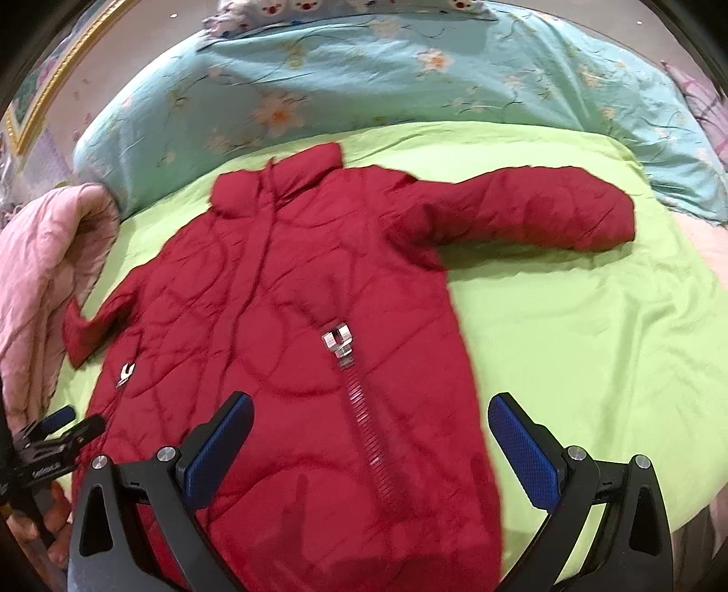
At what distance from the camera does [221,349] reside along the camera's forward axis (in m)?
0.26

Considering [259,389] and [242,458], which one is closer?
[242,458]

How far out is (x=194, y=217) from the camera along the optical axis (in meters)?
0.48

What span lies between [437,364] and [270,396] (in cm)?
13.5

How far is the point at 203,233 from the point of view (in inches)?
16.09

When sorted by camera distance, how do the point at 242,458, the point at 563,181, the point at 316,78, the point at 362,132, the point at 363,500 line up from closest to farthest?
the point at 363,500
the point at 242,458
the point at 563,181
the point at 316,78
the point at 362,132

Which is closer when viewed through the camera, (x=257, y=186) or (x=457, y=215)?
(x=457, y=215)

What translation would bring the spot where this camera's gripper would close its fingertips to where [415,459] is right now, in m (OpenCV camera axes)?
(0.028, 0.056, 0.026)

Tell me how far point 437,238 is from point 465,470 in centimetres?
19.8

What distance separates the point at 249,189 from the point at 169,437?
1.338 feet

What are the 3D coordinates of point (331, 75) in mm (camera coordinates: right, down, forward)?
(-71, -438, 381)

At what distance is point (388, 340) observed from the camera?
0.22m

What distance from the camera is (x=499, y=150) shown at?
40.8 centimetres

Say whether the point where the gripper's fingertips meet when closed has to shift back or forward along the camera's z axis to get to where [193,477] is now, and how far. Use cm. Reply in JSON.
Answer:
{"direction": "back", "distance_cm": 7.2}

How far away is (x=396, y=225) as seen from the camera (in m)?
0.26

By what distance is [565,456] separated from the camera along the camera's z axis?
0.06 m

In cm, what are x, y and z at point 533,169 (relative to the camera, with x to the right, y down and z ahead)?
(18.8, -16.2, 25.0)

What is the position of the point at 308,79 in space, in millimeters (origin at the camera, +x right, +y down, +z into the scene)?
(-114, -432, 379)

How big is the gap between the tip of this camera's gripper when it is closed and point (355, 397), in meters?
0.07

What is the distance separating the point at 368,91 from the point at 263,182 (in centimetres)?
26.4

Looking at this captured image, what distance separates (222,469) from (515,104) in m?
0.69

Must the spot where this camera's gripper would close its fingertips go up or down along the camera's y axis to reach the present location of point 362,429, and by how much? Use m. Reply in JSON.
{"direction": "down", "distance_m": 0.044}

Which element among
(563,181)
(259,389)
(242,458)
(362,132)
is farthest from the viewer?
(362,132)

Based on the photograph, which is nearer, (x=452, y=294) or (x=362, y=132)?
(x=452, y=294)

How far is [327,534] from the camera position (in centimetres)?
12.8

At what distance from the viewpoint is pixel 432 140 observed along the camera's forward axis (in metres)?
0.45

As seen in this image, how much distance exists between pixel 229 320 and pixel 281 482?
7.44 inches
